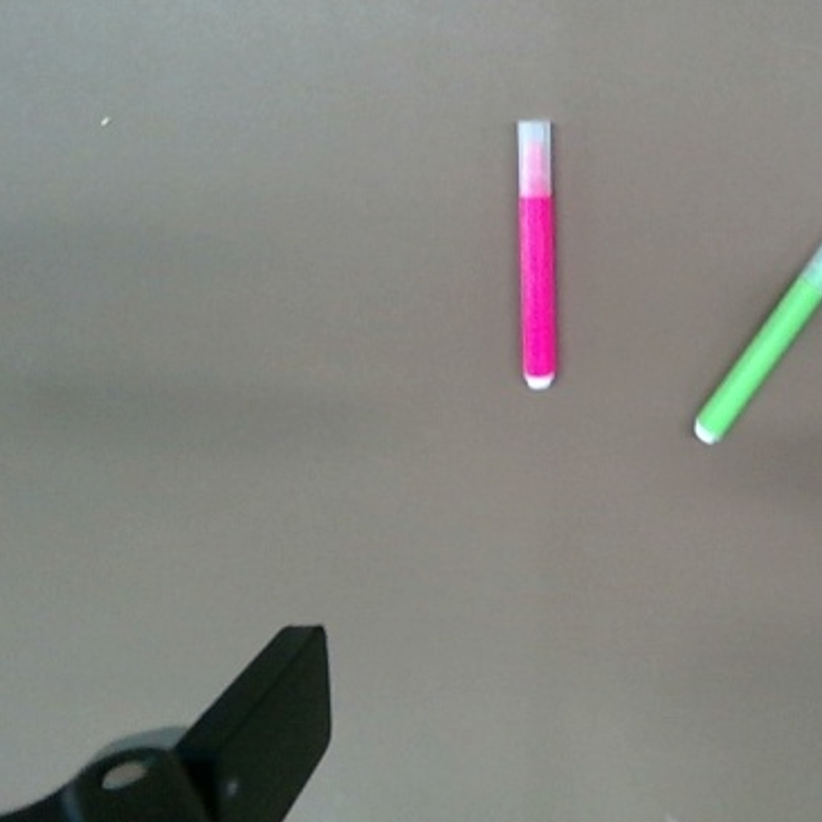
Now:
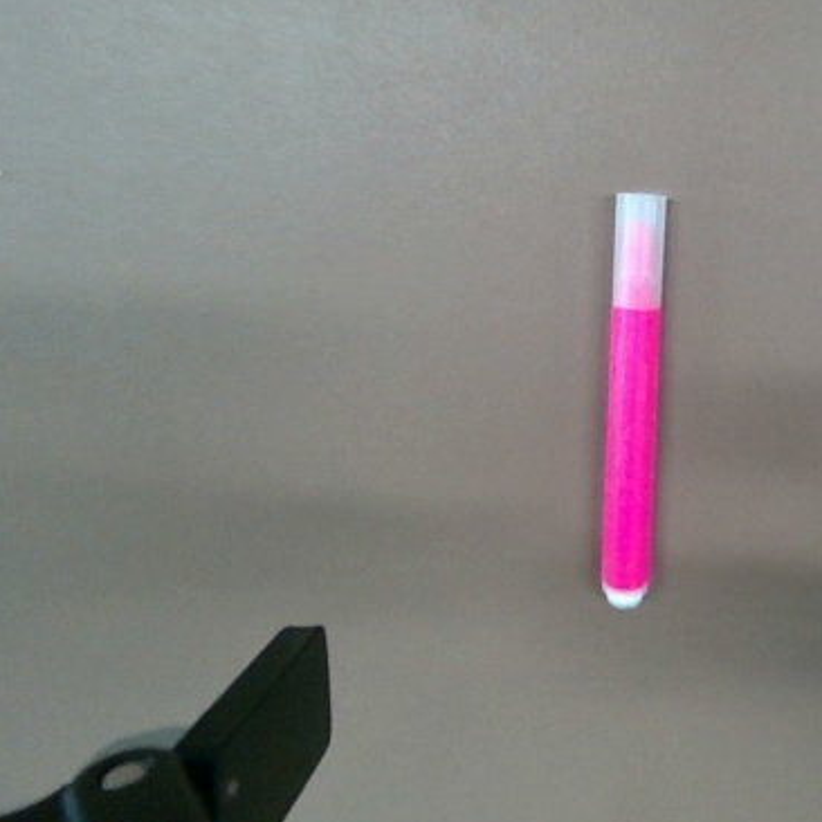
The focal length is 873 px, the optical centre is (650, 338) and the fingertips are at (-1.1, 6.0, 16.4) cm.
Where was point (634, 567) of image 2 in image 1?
[544, 363]
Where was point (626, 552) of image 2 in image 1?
[538, 355]
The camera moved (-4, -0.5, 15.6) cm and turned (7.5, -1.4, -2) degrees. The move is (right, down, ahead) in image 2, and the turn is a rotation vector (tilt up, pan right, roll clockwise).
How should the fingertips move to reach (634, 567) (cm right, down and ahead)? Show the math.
Match in image 1: (544, 363)
Lens distortion: small
With the camera's turn undone = (544, 363) rotated by (-7.5, 1.4, 2) degrees = (562, 475)
Parallax in y = 475 - 567 = -92 px
Pixels from centre = 475 - 338 = 137 px
Depth = (focal length * move down - pixels from centre * move ahead) / parallax = (873 * (-0.5) - 137 * 15.6) / (-92) = (-436.5 - 2137.2) / (-92) = -2573.7 / (-92) = 28.0 cm
Right of the camera = (x - centre x) * depth / focal length = (634 - 650) * 28.0 / 873 = -0.5 cm
Down from the camera = (y - centre y) * depth / focal length = (567 - 338) * 28.0 / 873 = 7.3 cm
Offset = (right, down, depth) - fingertips = (-0.5, 7.3, 28.0) - (-1.1, 6.0, 16.4) = (0.6, 1.3, 11.6) cm
Between the fingers? no
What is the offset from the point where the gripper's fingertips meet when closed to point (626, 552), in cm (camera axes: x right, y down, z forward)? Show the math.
Match in image 1: (538, 355)
Lens distortion: small
With the camera's turn undone = (538, 355) rotated by (-7.5, 1.4, 2) degrees = (556, 466)
Parallax in y = 466 - 552 = -86 px
Pixels from centre = 466 - 338 = 128 px
Depth = (focal length * move down - pixels from centre * move ahead) / parallax = (873 * (-0.5) - 128 * 15.6) / (-86) = (-436.5 - 1996.8) / (-86) = -2433.3 / (-86) = 28.3 cm
Right of the camera = (x - centre x) * depth / focal length = (626 - 650) * 28.3 / 873 = -0.8 cm
Down from the camera = (y - centre y) * depth / focal length = (552 - 338) * 28.3 / 873 = 6.9 cm
Offset = (right, down, depth) - fingertips = (-0.8, 6.9, 28.3) - (-1.1, 6.0, 16.4) = (0.3, 0.9, 11.9) cm
Between the fingers? no
